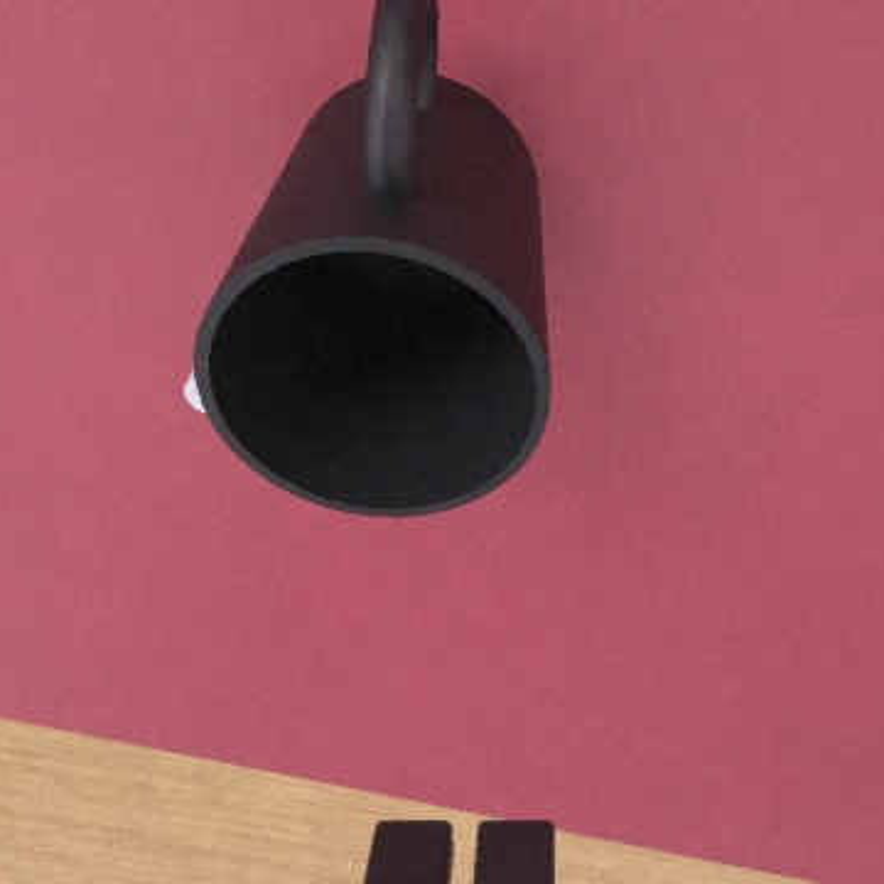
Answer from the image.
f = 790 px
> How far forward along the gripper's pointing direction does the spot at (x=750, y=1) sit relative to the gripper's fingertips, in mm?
170 millimeters
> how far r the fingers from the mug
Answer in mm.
170 millimeters
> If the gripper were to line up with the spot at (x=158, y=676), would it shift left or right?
left
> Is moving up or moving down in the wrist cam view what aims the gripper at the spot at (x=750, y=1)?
up
